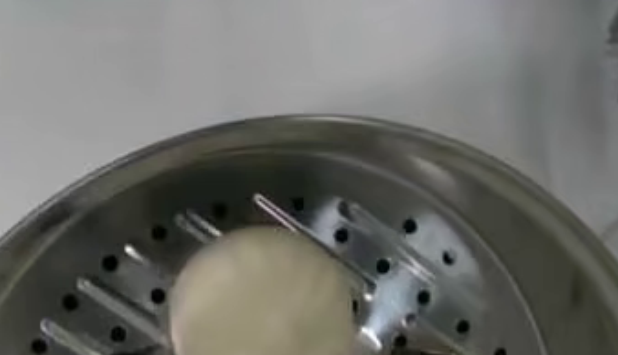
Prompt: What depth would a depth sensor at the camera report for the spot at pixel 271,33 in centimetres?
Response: About 42.0 cm.

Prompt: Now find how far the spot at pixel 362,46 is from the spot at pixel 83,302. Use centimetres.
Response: 27.4 cm or so.

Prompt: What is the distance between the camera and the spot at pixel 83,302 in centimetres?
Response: I'd estimate 24.4 cm.

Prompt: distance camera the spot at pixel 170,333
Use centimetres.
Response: The depth is 25.2 cm.

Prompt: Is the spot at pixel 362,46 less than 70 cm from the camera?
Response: yes

